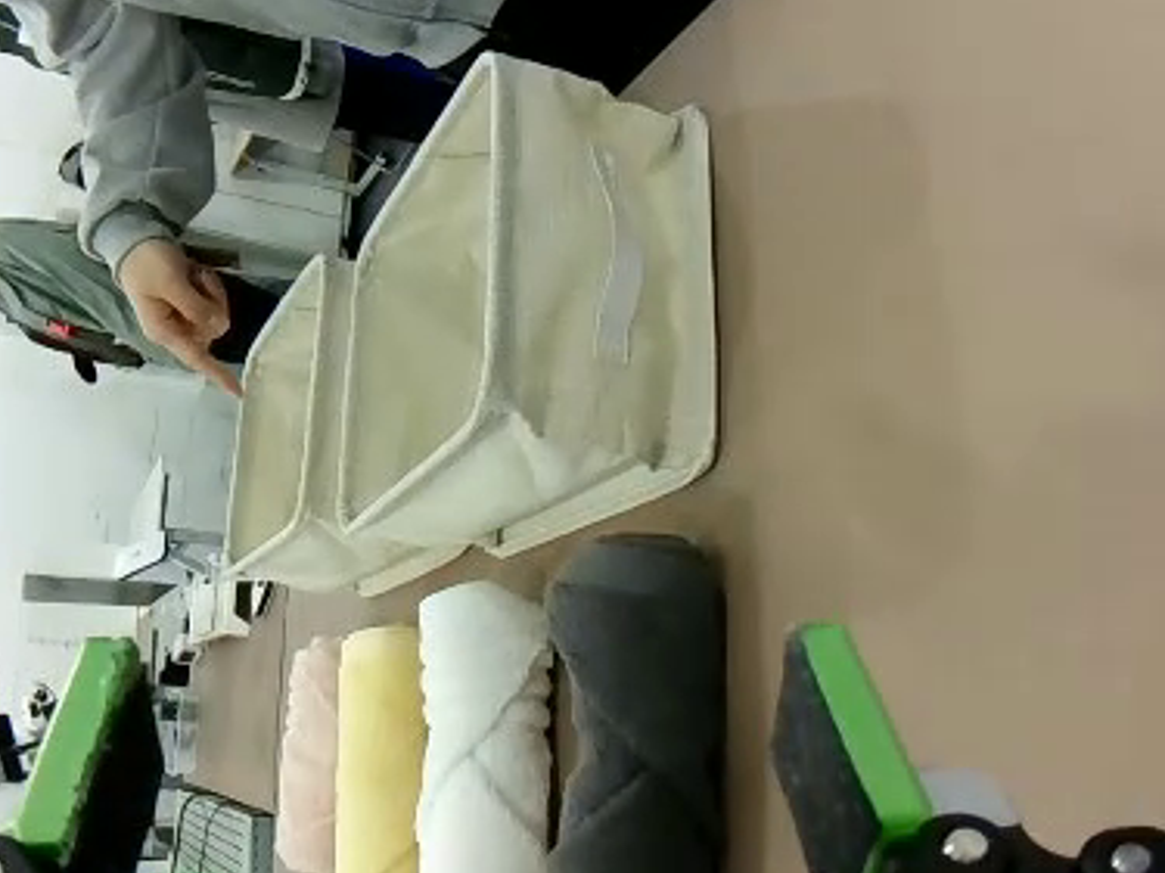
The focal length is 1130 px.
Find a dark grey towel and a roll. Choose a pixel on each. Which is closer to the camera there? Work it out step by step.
Dark grey towel: at (641, 607), depth ≈ 50.7 cm
Roll: at (489, 657), depth ≈ 64.1 cm
Compare the depths: 50.7 < 64.1
Answer: dark grey towel
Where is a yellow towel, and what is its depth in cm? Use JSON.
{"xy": [383, 734], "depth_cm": 79.5}
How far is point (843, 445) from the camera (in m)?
0.475
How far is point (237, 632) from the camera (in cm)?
239.7
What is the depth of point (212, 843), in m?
2.339
